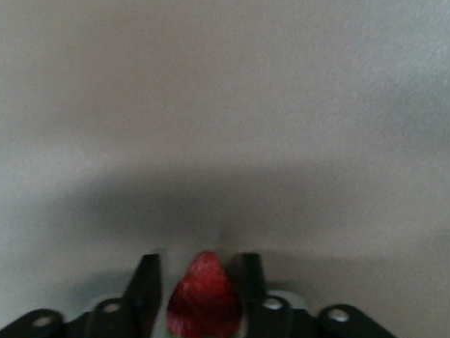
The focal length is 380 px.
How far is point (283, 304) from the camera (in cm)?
11.6
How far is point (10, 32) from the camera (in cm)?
19.4
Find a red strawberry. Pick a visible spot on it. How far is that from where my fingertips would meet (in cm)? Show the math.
Where the fingertips would meet: at (200, 273), depth: about 16.4 cm
Red strawberry: at (205, 307), depth: about 14.2 cm
Ahead = object depth - fingertip depth = 14.2 - 16.4 = -2.2 cm
Right of the fingertips: about 0.3 cm
Down from the fingertips: about 0.5 cm
Total distance = sqrt(ahead^2 + right^2 + down^2) = sqrt((-2.2)^2 + 0.3^2 + 0.5^2) = 2.3 cm
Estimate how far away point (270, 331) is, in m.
0.100
